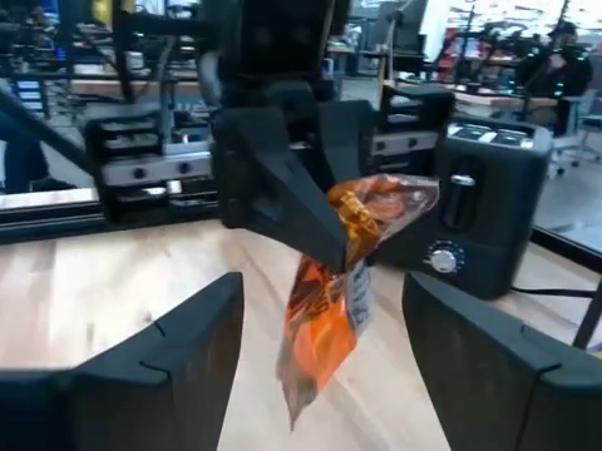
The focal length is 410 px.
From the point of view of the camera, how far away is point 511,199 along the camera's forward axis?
416 millimetres

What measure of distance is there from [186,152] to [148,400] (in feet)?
0.514

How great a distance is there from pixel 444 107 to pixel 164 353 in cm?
21.0

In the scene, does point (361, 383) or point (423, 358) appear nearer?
point (423, 358)

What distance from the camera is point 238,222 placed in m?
0.195

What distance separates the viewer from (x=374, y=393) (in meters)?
0.320

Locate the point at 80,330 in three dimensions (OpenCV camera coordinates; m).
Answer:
(-0.199, 0.095, 0.358)

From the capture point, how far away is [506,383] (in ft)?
0.215

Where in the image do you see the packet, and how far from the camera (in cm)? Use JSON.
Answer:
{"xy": [331, 295], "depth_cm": 15.5}

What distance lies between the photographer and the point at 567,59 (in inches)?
131.56

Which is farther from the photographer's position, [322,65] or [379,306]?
[379,306]

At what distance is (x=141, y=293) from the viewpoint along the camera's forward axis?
416 millimetres

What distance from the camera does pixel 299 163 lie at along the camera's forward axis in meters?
0.169

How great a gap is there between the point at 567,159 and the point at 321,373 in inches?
182.54

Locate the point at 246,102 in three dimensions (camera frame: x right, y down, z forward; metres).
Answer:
(-0.027, -0.061, 0.199)

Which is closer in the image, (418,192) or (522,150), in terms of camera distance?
(418,192)

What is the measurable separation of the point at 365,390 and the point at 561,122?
4.075 m

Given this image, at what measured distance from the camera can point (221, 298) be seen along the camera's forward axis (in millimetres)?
85
